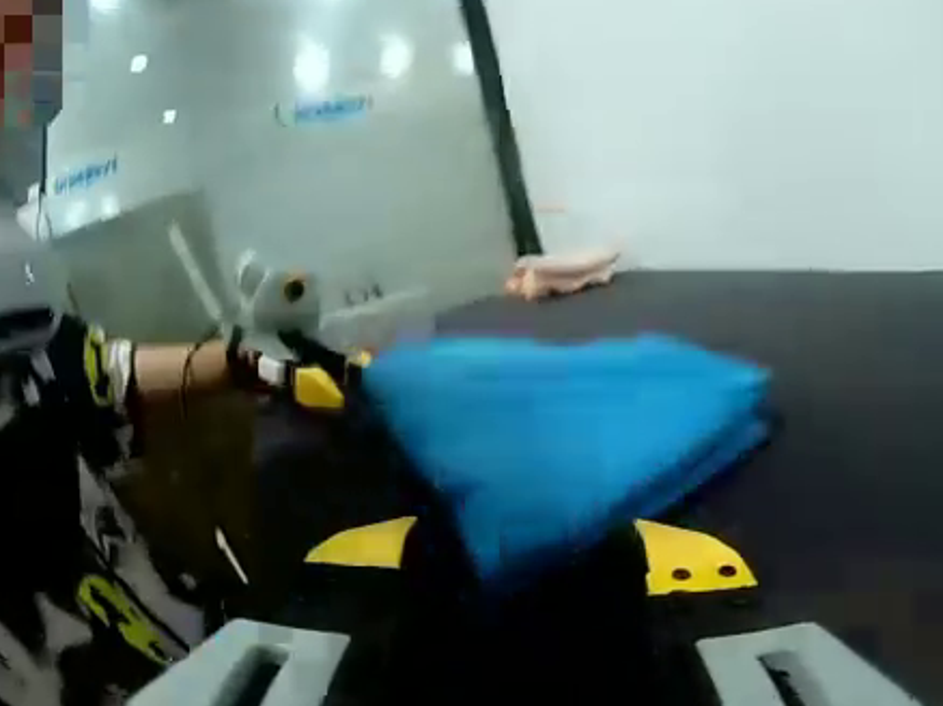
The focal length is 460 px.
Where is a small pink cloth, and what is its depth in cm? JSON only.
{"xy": [541, 274], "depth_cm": 78.6}
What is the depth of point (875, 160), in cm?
42.7
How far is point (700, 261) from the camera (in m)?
0.748
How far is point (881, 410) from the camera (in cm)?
18.4
